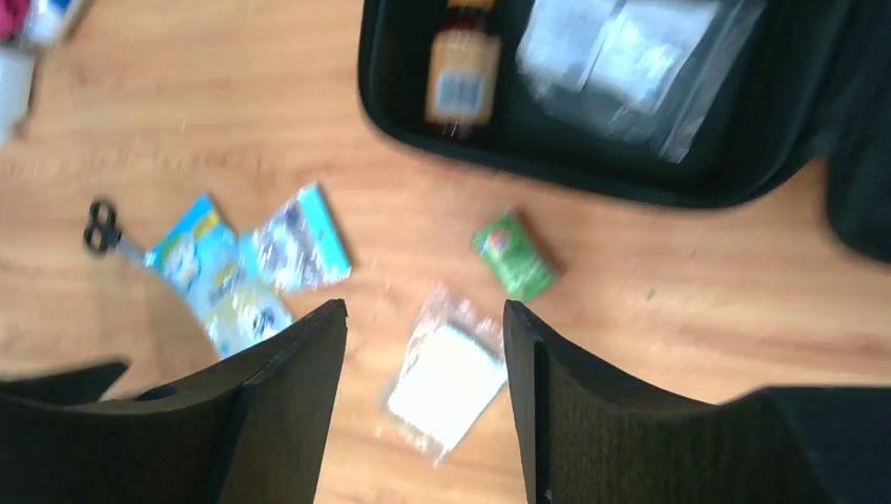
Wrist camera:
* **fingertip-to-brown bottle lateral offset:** right by 0.7 in
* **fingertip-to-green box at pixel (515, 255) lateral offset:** right by 2.2 in
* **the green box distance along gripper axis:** 4.6 in
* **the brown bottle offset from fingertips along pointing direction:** 7.0 in
